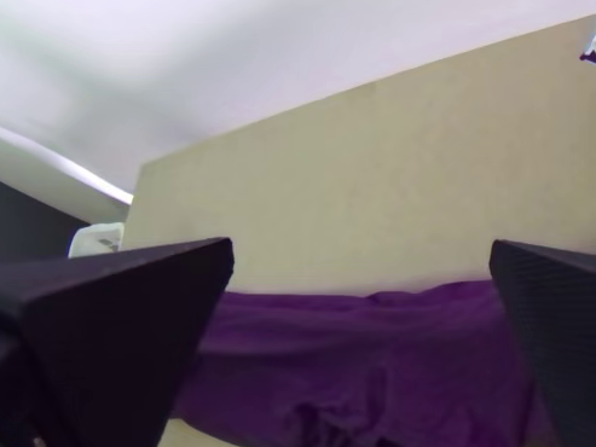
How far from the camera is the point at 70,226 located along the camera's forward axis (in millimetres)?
1654

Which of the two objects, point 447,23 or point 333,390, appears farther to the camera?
point 447,23

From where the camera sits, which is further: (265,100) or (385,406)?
(265,100)

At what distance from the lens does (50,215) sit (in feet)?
5.192

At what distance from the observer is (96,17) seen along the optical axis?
0.529 metres

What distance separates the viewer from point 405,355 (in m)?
0.328

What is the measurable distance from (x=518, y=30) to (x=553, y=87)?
0.139 meters

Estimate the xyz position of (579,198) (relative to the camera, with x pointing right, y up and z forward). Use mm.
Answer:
(224, 11, 279)

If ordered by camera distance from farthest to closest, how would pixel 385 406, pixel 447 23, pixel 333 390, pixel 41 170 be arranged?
pixel 41 170 > pixel 447 23 > pixel 333 390 > pixel 385 406

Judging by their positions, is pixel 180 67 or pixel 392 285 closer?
pixel 392 285

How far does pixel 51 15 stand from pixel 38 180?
0.943 meters

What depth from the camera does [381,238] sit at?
40.6 cm

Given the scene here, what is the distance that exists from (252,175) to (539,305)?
0.528 m

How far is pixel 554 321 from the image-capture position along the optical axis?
7.2 centimetres

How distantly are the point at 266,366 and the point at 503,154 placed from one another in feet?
1.046

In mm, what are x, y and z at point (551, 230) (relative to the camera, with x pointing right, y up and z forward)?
(201, -13, 290)

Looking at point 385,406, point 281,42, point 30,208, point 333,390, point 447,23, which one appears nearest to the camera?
point 385,406

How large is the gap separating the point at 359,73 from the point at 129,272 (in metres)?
0.547

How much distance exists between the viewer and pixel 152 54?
59.8cm

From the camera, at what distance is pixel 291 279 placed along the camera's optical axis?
473 mm

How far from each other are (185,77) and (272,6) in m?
0.235

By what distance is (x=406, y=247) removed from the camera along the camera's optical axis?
0.383m

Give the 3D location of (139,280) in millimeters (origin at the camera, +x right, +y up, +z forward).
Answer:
(-30, -12, 74)
